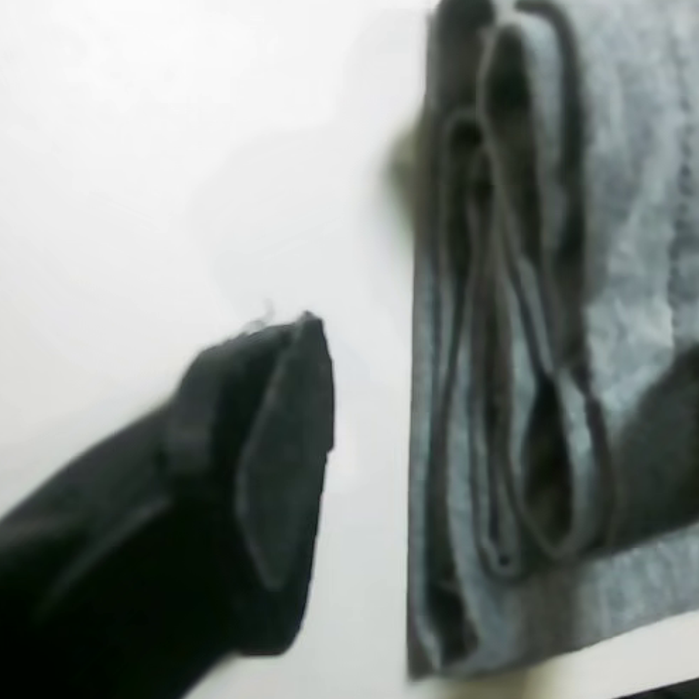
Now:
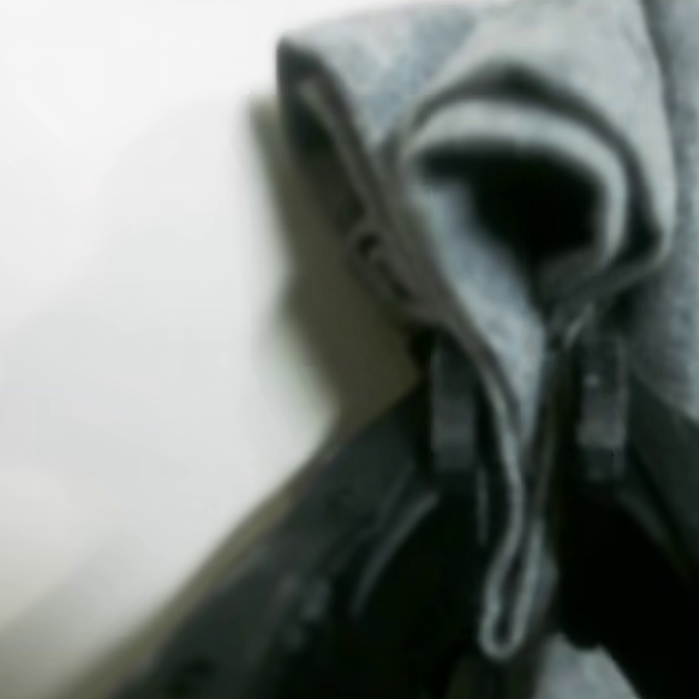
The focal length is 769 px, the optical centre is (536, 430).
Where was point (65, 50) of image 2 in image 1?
[304, 18]
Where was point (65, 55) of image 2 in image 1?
[303, 23]
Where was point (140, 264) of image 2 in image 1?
[343, 202]
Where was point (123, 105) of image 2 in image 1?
[342, 68]
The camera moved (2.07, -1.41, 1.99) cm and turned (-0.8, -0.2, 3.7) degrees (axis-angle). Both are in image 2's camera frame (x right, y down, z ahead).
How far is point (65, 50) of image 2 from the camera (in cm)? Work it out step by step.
Same point in image 1: (304, 18)
Lens distortion: small
Corrected for the turn = (304, 18) rotated by (0.8, 0.2, -3.7) degrees = (279, 20)
Parallax in x = 279 − 65 = 214 px
Pixels from centre = 279 − 536 = -257 px
Depth = (focal length × move right − pixels from centre × move ahead) ÷ parallax = (769 × 2.07 − (-257) × 1.99) ÷ 214 = (1591.83 − (-511.43)) ÷ 214 = 2103.26 ÷ 214 = 9.8 cm
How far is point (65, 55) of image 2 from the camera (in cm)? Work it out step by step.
Same point in image 1: (303, 23)
Lens distortion: small
Corrected for the turn = (303, 23) rotated by (0.8, 0.2, -3.7) degrees = (278, 26)
Parallax in x = 278 − 65 = 213 px
Pixels from centre = 278 − 536 = -258 px
Depth = (focal length × move right − pixels from centre × move ahead) ÷ parallax = (769 × 2.07 − (-258) × 1.99) ÷ 213 = (1591.83 − (-513.42)) ÷ 213 = 2105.25 ÷ 213 = 9.9 cm
